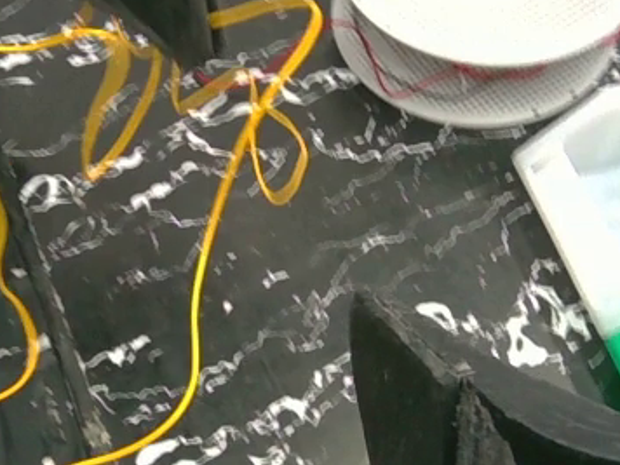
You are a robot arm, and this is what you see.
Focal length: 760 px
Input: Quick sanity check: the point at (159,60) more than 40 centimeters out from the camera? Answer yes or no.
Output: yes
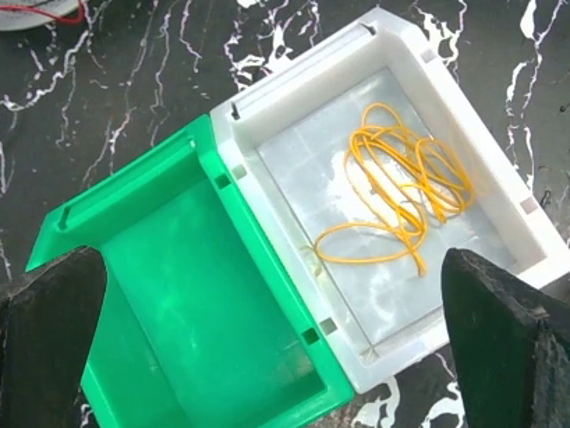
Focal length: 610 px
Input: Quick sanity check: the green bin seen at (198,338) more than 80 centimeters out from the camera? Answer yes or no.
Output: no
